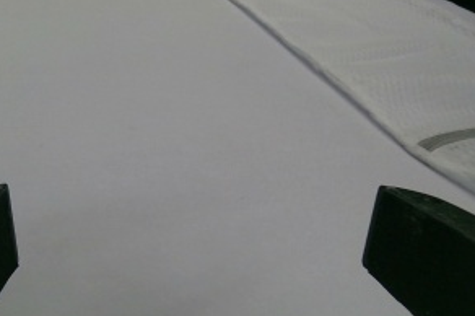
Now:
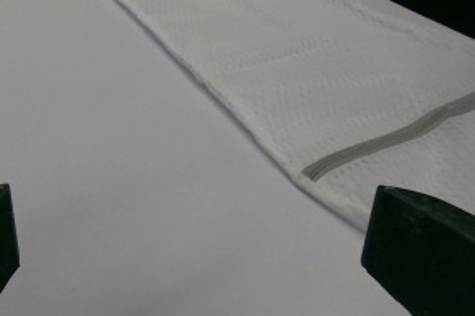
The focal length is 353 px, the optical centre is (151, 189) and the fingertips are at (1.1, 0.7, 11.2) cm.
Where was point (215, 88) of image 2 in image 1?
[334, 75]
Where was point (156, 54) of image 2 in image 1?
[278, 46]
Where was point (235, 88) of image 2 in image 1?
[352, 76]
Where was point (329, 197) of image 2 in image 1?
[444, 165]
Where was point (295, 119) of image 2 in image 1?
[407, 104]
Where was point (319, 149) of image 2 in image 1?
[433, 128]
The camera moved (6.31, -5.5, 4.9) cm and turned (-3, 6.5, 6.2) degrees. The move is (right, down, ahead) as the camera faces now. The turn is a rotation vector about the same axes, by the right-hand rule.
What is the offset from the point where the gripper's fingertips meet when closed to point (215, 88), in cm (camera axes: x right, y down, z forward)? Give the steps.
Same point in image 1: (334, 75)
Lens distortion: small
With the camera's turn undone = (334, 75) rotated by (3, -6.5, -6.2) degrees = (275, 44)
Parallax in x = 275 - 215 = 60 px
Pixels from centre = 275 - 151 = 124 px
Depth = (focal length * move right - pixels from centre * move ahead) / parallax = (353 * 6.31 - 124 * 4.9) / 60 = (2227.43 - 607.6) / 60 = 1619.83 / 60 = 27.0 cm
Right of the camera = (x - centre x) * depth / focal length = (215 - 151) * 27.0 / 353 = 4.9 cm
Down from the camera = (y - centre y) * depth / focal length = (88 - 189) * 27.0 / 353 = -7.7 cm
From the fingertips = (right, down, depth) - fingertips = (4.9, -7.7, 27.0) - (1.1, 0.7, 11.2) = (3.8, -8.4, 15.8) cm
Between the fingers? no
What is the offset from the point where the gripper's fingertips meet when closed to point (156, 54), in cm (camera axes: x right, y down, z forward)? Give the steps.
Same point in image 1: (278, 46)
Lens distortion: small
With the camera's turn undone = (278, 46) rotated by (3, -6.5, -6.2) degrees = (220, 18)
Parallax in x = 220 - 156 = 64 px
Pixels from centre = 220 - 151 = 69 px
Depth = (focal length * move right - pixels from centre * move ahead) / parallax = (353 * 6.31 - 69 * 4.9) / 64 = (2227.43 - 338.1) / 64 = 1889.33 / 64 = 29.5 cm
Right of the camera = (x - centre x) * depth / focal length = (156 - 151) * 29.5 / 353 = 0.4 cm
Down from the camera = (y - centre y) * depth / focal length = (54 - 189) * 29.5 / 353 = -11.3 cm
From the fingertips = (right, down, depth) - fingertips = (0.4, -11.3, 29.5) - (1.1, 0.7, 11.2) = (-0.7, -12.0, 18.3) cm
Between the fingers? no
